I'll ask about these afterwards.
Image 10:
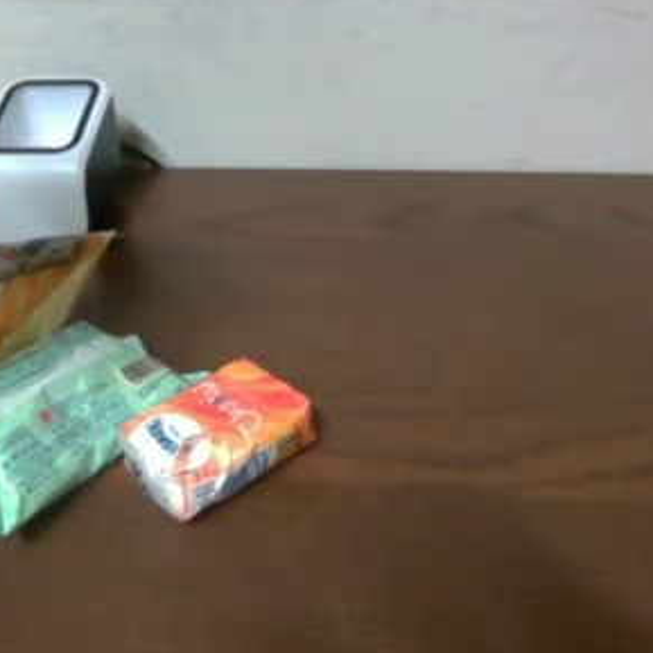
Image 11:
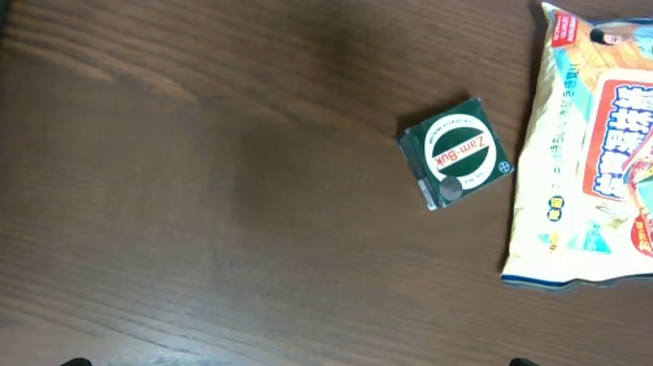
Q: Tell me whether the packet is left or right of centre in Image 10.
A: Left
